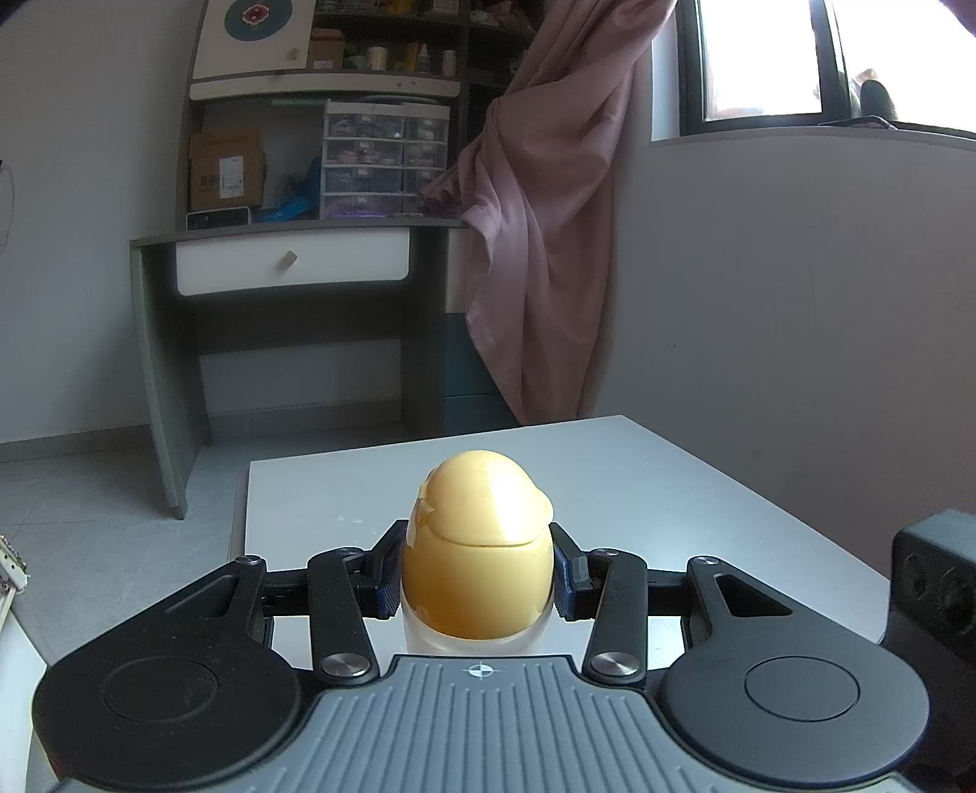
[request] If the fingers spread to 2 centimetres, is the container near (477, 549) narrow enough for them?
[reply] No.
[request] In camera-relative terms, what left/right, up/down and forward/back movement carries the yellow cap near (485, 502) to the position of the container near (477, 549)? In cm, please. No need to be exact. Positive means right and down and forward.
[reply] [+0, +1, +0]
